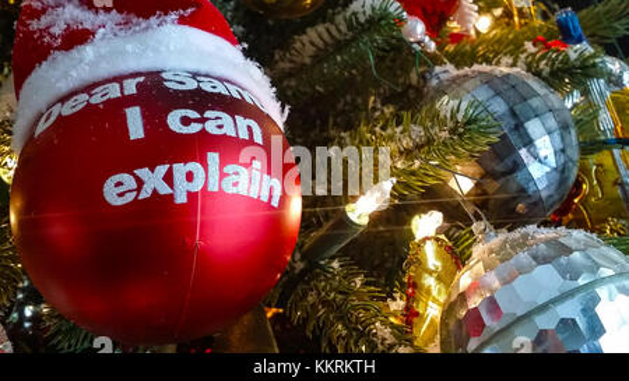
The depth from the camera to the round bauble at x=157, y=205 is 22.9cm.
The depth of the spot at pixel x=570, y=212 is 41.6cm.
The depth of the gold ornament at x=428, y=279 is 30.7cm.
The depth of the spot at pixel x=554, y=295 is 23.4cm.
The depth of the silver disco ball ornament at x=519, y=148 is 31.8cm.
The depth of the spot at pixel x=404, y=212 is 36.3cm.
